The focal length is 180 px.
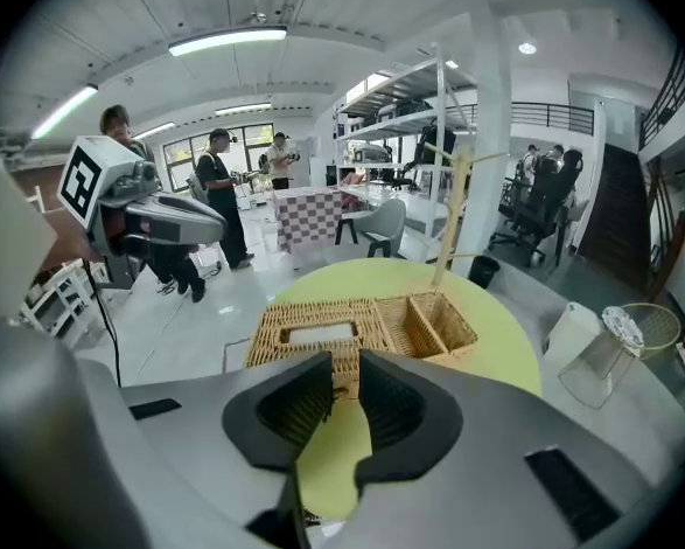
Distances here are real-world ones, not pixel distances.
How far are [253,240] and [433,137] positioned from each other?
2.773 m

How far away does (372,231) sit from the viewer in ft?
4.224

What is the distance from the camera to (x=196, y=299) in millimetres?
1487

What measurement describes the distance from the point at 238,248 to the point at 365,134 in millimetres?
2124

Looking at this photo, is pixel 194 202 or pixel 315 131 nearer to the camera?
pixel 194 202

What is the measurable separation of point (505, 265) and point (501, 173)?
0.821 meters

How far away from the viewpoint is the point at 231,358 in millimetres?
1033

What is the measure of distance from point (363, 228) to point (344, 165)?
1.591 m

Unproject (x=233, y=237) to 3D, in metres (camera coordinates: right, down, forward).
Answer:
(-1.243, -0.408, 1.816)

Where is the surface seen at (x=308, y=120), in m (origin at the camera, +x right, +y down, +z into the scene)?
(-1.026, -4.489, 4.093)

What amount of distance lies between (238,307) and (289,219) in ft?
3.065

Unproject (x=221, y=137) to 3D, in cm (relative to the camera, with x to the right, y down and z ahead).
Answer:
(-124.9, -137.0, 129.0)

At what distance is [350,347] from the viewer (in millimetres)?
208

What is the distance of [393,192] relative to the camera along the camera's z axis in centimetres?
227.7

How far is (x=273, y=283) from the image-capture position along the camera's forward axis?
1.723m

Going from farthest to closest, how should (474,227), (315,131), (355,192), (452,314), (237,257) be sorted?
(315,131) → (355,192) → (237,257) → (474,227) → (452,314)

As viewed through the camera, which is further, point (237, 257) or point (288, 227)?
point (237, 257)

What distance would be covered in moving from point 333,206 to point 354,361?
65.72 inches

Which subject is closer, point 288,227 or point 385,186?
point 288,227

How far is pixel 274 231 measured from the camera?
9.753 ft

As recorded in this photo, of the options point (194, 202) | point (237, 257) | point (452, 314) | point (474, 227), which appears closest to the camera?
point (194, 202)

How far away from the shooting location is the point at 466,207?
1.349 meters

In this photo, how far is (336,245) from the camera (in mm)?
1325
